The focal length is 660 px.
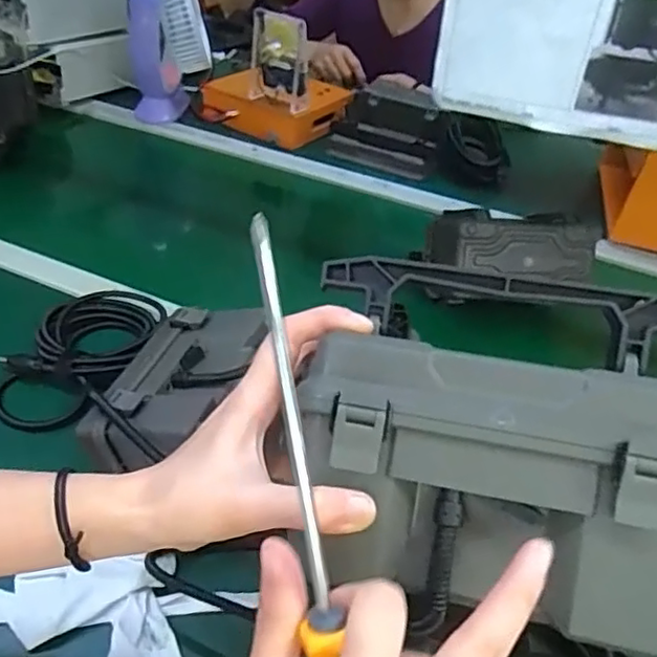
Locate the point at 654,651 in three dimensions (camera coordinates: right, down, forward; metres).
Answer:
(0.128, 0.129, 0.274)

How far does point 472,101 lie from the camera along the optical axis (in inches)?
20.31

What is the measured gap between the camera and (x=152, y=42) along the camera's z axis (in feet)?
3.678

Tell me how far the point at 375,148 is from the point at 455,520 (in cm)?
87.7

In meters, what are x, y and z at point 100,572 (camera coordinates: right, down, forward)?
(-0.168, 0.179, 0.463)

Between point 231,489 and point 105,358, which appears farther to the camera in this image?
point 105,358

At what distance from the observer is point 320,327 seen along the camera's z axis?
1.017 ft

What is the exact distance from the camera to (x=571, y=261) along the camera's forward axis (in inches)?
29.61

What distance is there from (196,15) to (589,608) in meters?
1.074

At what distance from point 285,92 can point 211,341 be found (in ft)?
2.141

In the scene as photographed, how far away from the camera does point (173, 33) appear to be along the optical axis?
1105 mm

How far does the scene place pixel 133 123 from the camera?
1142mm

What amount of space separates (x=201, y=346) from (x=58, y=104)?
31.70 inches

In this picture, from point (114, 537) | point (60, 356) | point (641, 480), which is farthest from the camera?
point (60, 356)

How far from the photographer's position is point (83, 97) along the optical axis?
1.133 metres

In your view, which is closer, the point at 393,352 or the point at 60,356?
the point at 393,352

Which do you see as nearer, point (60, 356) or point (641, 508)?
point (641, 508)

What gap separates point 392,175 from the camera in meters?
1.055

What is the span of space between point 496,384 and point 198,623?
1.008ft

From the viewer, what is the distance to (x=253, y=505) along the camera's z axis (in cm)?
28.6

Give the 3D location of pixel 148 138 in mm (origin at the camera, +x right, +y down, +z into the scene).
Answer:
(-313, -325, 1112)

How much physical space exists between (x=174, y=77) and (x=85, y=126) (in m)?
0.178

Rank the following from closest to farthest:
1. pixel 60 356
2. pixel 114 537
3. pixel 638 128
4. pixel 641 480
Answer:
pixel 641 480 < pixel 114 537 < pixel 638 128 < pixel 60 356
